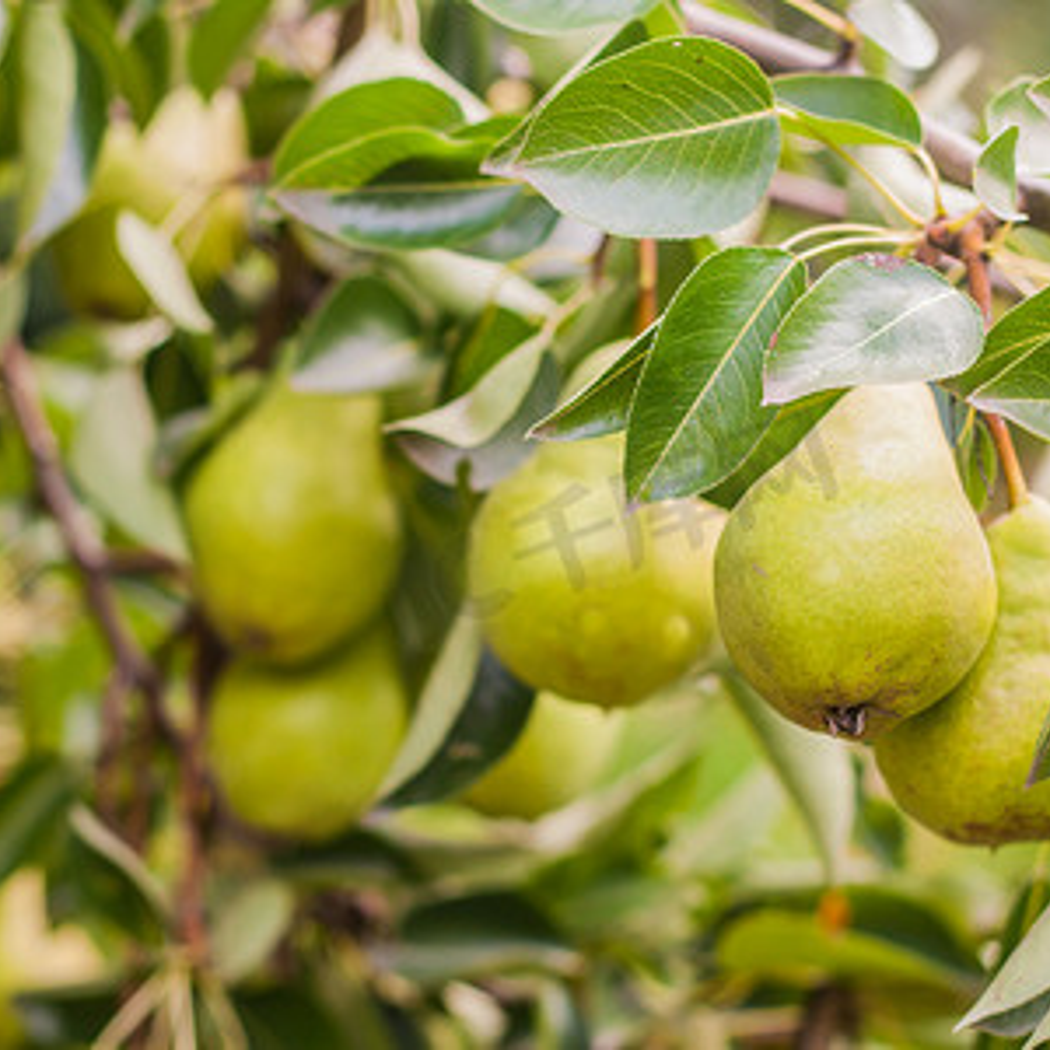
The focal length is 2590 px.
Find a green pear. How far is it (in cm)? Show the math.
Pixel: (859, 568)
Edge pixels: (827, 729), (894, 386)
Apparent span = sqrt((894 - 827)**2 + (729 - 386)**2) = 349 px
Actual span ~ 8.0 cm
Distance from the camera = focal length * actual span / apparent span = 2590 * 8.0 / 349 = 59.4 cm
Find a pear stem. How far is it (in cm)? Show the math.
Pixel: (988, 316)
Edge pixels: (971, 222), (1013, 509)
Apparent span = sqrt((1013 - 971)**2 + (509 - 222)**2) = 290 px
Actual span ~ 7.1 cm
Distance from the camera = focal length * actual span / apparent span = 2590 * 7.1 / 290 = 63.4 cm
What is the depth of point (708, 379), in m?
0.58
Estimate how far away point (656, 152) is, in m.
0.61
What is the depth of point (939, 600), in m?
0.59
